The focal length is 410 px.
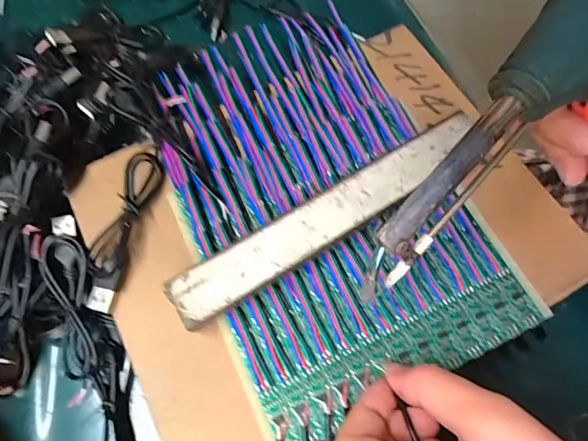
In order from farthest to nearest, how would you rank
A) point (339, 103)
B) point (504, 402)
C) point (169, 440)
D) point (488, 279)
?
point (339, 103), point (488, 279), point (169, 440), point (504, 402)

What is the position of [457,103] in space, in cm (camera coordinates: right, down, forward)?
(11.0, -7.9, 27.7)

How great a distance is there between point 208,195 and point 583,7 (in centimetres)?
19.9

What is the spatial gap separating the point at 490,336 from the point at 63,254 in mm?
249

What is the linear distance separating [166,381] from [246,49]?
219 millimetres

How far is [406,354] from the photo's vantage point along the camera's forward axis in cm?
21.6

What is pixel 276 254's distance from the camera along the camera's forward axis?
216 millimetres

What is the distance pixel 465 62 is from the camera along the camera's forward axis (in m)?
1.248

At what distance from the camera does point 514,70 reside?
174 mm

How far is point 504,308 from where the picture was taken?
0.223 meters

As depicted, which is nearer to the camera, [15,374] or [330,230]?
[330,230]

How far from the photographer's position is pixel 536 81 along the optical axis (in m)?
0.168

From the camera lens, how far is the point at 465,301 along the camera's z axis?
0.226 metres

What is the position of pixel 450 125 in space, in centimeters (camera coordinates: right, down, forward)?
(9.2, -5.6, 24.2)

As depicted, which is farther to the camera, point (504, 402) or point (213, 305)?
point (213, 305)

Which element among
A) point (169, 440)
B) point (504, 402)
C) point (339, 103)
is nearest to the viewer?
point (504, 402)

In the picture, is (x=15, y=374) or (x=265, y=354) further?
(x=15, y=374)

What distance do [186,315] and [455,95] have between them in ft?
0.731

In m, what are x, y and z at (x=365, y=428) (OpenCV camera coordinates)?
(0.031, 0.090, 0.175)

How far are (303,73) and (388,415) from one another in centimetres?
21.4

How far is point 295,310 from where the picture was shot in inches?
8.94

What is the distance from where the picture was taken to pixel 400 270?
0.642 ft

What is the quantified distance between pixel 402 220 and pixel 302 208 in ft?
0.208
